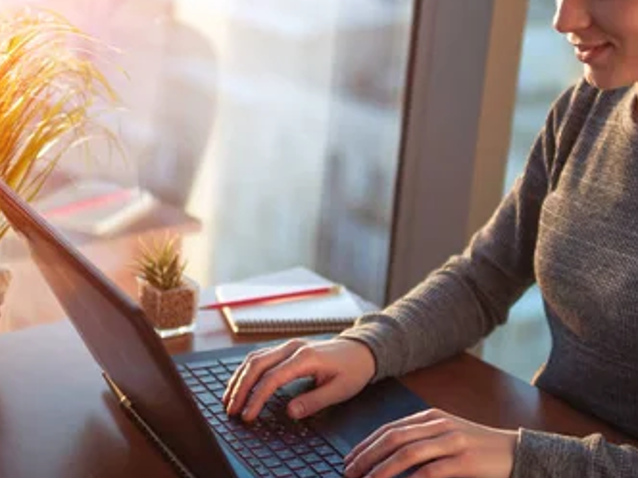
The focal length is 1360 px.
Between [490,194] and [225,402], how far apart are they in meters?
1.04

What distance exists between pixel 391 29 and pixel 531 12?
0.83 feet

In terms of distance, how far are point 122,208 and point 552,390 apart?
752 mm

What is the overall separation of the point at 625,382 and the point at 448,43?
3.02 feet

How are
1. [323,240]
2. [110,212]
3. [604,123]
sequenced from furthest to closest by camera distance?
[323,240] → [110,212] → [604,123]

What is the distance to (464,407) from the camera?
5.05 feet

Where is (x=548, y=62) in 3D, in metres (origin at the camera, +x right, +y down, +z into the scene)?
(0.42, -0.32, 2.47)

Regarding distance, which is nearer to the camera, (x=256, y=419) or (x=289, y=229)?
(x=256, y=419)

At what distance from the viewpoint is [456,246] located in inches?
93.7

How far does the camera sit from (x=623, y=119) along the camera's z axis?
5.34 ft

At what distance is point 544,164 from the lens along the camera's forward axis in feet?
5.74

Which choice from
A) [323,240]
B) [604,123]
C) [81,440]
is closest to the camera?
[81,440]

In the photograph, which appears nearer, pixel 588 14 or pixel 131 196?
pixel 588 14

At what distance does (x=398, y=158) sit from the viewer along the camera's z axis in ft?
7.94

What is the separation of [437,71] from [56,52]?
86 cm

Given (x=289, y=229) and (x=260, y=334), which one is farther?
(x=289, y=229)

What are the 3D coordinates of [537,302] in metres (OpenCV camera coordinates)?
(0.45, 0.13, 2.77)

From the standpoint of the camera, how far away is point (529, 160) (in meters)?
1.78

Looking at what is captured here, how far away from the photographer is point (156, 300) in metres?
1.67

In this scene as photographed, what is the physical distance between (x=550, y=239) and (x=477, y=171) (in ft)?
2.27

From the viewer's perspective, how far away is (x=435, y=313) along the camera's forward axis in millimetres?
1656

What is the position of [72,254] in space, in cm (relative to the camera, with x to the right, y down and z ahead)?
(-22, 1, 120)

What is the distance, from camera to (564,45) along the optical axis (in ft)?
8.20
